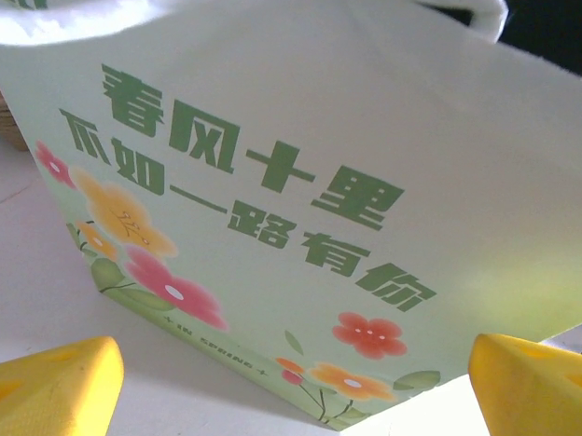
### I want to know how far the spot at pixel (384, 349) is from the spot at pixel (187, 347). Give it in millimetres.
around 166 millimetres

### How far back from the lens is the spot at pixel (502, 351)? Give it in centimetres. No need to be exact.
around 8 centimetres

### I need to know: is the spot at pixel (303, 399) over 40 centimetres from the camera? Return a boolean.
false

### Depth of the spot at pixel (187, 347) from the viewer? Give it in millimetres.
around 263 millimetres

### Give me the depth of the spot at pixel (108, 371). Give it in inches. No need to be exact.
around 3 inches

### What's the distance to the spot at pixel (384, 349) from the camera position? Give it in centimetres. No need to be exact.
around 15 centimetres

